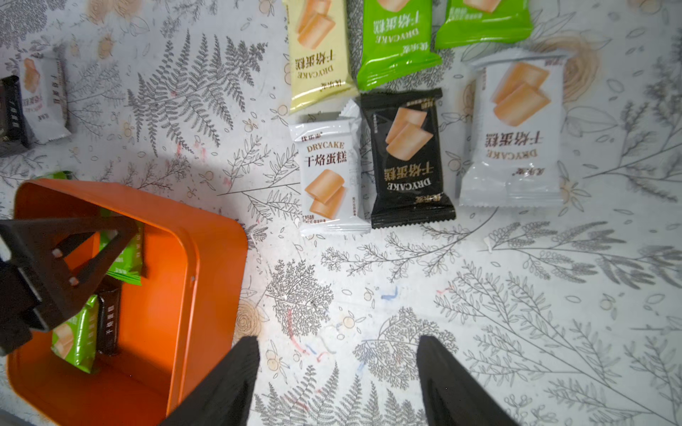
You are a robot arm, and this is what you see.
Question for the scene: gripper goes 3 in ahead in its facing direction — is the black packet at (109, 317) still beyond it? yes
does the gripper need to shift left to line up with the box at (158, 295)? yes
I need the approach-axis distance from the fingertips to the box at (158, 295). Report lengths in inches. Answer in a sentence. That'd be 4.5 in.
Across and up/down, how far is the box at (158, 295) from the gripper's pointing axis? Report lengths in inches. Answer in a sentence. Shift 7.1 in left and 3.4 in down.
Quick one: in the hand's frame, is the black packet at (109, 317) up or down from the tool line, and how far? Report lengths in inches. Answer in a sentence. You'd move 4.1 in down.
